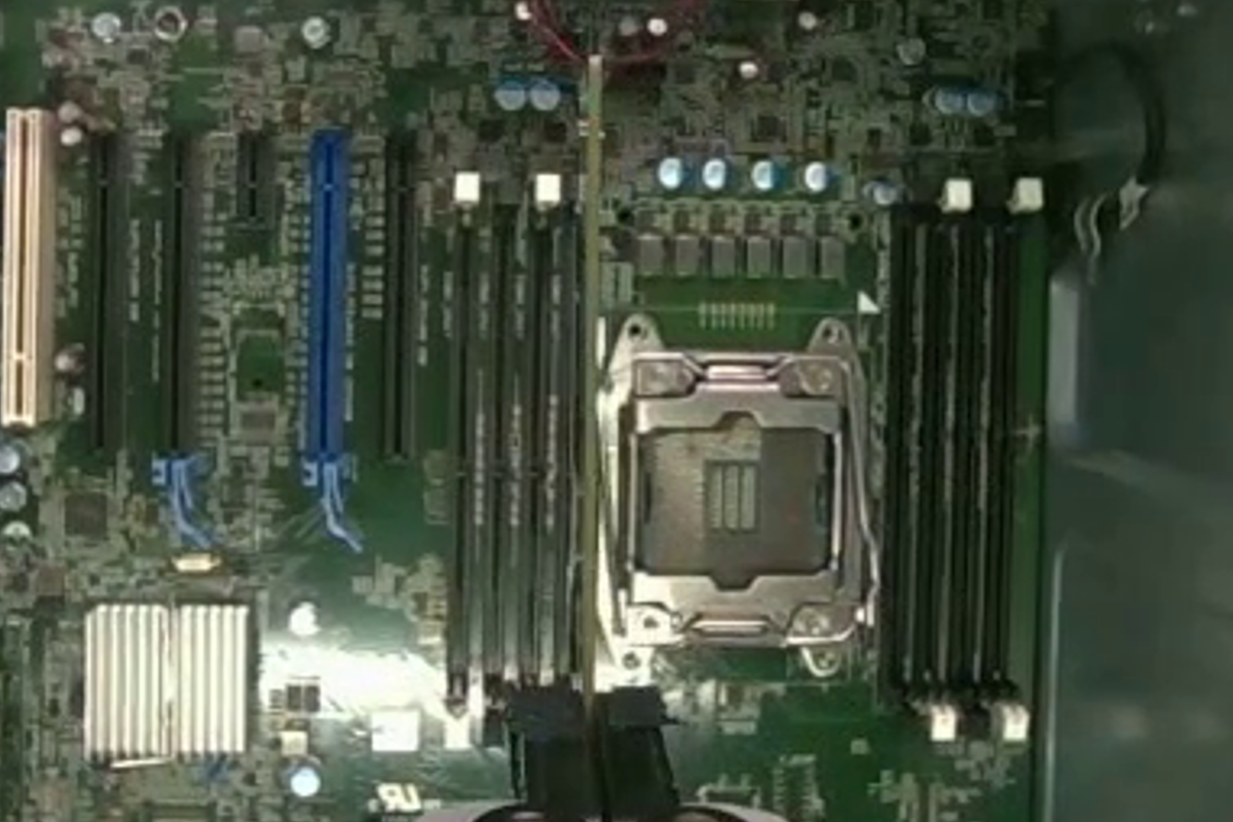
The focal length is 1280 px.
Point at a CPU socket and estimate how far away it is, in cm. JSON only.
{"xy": [739, 532], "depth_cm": 36.5}
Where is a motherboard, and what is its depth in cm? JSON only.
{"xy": [415, 367], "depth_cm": 36.3}
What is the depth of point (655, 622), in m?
0.362
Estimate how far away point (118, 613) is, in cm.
35.4
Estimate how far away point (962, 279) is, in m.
0.367
